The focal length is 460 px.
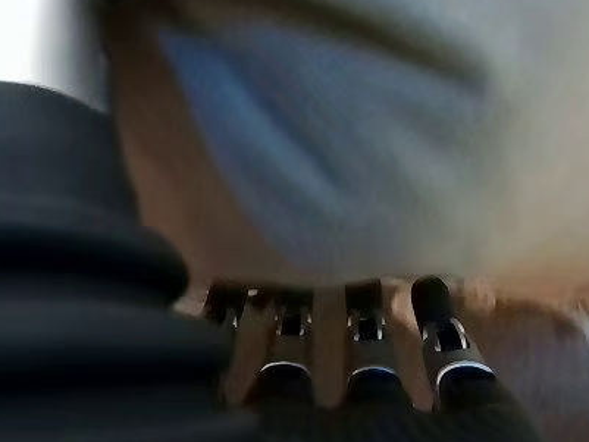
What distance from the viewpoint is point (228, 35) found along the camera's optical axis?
0.093 metres

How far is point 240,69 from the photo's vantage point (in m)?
0.096

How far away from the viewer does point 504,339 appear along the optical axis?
288mm

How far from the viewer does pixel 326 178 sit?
104 millimetres

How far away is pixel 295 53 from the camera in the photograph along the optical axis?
9.3 centimetres

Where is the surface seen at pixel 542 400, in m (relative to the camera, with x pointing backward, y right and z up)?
(-0.279, 0.145, -0.104)

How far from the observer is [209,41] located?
94mm

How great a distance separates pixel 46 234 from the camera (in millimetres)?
55

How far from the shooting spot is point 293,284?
0.121m

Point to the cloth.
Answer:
(463, 71)
